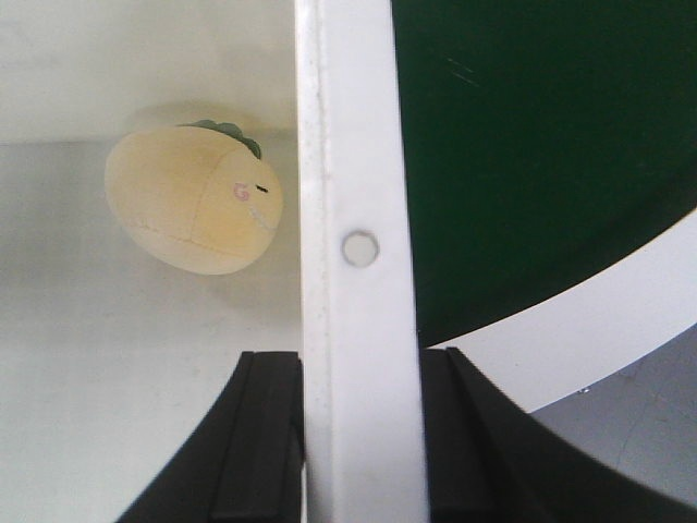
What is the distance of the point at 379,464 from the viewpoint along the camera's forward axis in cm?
8.3

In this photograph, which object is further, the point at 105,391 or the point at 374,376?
the point at 105,391

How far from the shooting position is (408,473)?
0.265ft

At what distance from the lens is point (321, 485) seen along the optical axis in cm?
8.9

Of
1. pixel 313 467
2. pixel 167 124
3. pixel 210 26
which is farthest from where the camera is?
pixel 167 124

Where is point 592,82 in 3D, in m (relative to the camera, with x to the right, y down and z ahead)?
(0.202, -0.134, 0.447)

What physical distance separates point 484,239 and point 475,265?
0.02m

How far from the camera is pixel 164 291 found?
0.31 metres

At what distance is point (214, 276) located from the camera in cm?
31.9

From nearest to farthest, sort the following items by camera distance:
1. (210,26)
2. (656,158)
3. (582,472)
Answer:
1. (582,472)
2. (210,26)
3. (656,158)

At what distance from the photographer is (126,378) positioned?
0.30m

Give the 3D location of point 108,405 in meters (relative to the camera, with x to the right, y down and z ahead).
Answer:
(-0.133, 0.090, 0.302)

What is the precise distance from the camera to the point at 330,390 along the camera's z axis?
91 mm

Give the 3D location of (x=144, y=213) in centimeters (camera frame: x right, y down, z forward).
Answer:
(-9.8, -1.5, 25.9)

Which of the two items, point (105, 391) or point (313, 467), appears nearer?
point (313, 467)

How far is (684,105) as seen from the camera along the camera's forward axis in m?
0.43

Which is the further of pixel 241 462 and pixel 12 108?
pixel 12 108

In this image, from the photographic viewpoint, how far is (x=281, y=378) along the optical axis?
9.7cm

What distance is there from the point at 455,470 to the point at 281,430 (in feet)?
0.09

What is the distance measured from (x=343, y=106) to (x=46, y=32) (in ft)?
0.74

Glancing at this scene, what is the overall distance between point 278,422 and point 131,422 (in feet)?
0.82

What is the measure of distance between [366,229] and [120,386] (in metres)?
0.26

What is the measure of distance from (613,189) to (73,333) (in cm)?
38.7
